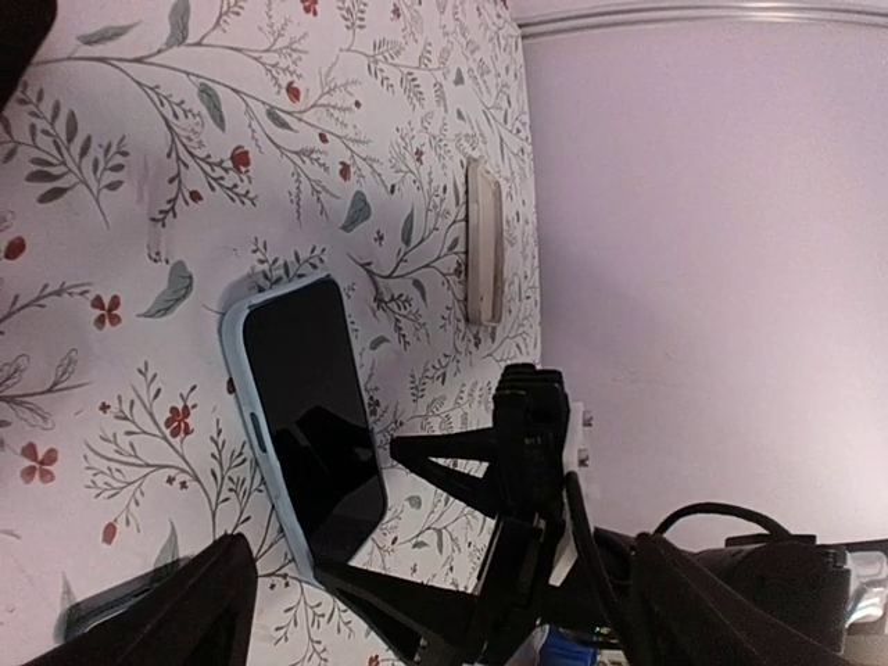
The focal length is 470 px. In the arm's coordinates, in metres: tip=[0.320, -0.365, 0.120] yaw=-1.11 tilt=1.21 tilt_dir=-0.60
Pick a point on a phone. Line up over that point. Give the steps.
Phone: pixel (285, 336)
Spot straight below the gripper: (142, 477)
Error right in the image: about 0.065 m
Error up in the image: about 0.050 m
Image right, in the arm's axes = (cos(yaw), sin(yaw)) = (cos(-1.11), sin(-1.11)) = (0.445, -0.896)
Image up, in the arm's axes = (-sin(yaw), cos(yaw)) = (0.896, 0.445)
Move = error right * image right + error up * image up = 0.065 * (0.445, -0.896) + 0.050 * (0.896, 0.445) = (0.074, -0.036) m
New position = tip + move = (0.320, -0.365) + (0.074, -0.036) = (0.394, -0.401) m
Distance to move = sqrt(0.074^2 + (-0.036)^2) = 0.082 m
Already lined up (within 0.02 m)? 0.082 >= 0.02, so no
